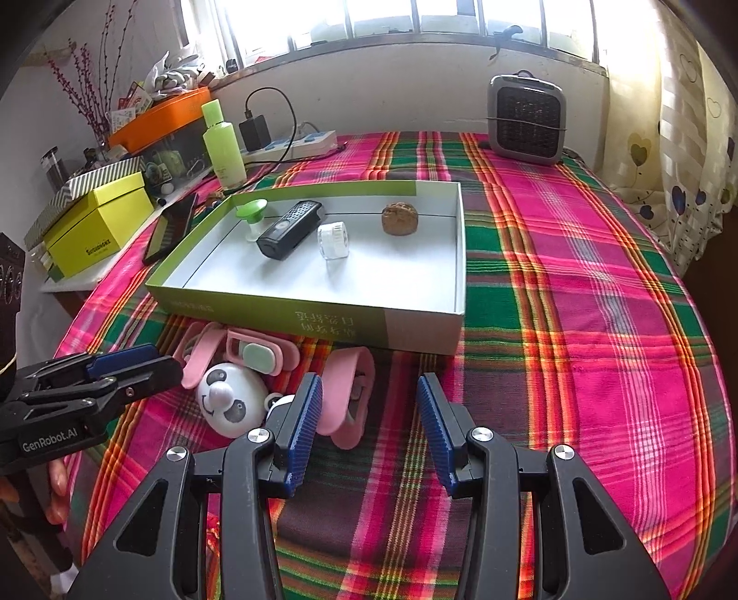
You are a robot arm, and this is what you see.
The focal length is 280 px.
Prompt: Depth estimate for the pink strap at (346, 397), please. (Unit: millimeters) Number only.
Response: 119

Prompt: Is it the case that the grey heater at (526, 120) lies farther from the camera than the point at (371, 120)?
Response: no

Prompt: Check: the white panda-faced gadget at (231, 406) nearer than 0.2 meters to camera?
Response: yes

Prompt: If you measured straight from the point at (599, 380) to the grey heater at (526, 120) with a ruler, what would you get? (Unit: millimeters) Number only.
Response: 353

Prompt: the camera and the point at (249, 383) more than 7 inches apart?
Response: no

